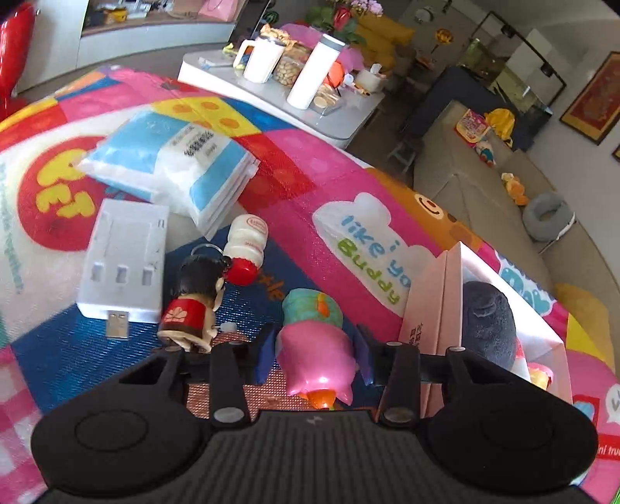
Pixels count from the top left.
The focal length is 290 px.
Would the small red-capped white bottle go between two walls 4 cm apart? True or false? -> true
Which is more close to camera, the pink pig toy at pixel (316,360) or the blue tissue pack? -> pink pig toy
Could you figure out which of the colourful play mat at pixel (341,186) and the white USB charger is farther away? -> colourful play mat
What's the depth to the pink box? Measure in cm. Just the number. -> 19.0
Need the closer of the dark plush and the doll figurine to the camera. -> doll figurine
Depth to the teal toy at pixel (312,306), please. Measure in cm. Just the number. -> 13.8
